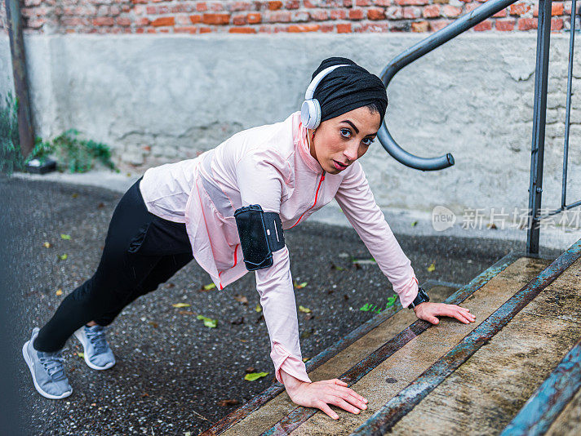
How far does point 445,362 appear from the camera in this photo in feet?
6.16

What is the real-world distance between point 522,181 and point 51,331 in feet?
10.8

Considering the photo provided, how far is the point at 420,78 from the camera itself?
467cm

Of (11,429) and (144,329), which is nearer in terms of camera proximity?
(11,429)

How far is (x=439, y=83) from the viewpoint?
4.60 meters

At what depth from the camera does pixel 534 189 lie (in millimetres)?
2652

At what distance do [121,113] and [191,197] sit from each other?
4.57 meters

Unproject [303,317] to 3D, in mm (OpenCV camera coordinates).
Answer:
(76, 562, 3495)

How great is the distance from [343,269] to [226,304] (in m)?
0.86

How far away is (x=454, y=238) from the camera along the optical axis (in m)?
4.47

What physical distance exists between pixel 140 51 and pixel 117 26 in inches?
16.2

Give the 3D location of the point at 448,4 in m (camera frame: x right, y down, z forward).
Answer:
(1.13, -1.53, 4.43)

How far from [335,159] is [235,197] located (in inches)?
16.7

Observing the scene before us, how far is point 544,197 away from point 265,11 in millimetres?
2721

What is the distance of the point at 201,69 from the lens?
18.9 ft

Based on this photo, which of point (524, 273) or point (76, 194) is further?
point (76, 194)

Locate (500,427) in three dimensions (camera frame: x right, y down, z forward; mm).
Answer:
(520, 518, 1529)

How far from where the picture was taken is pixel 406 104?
15.7ft

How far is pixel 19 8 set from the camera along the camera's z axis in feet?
21.8

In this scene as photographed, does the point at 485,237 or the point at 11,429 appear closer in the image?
the point at 11,429

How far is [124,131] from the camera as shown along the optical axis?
253 inches

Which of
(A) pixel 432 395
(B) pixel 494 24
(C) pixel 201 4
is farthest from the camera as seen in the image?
(C) pixel 201 4

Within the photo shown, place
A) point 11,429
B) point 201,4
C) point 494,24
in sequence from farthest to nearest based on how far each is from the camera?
point 201,4 → point 494,24 → point 11,429
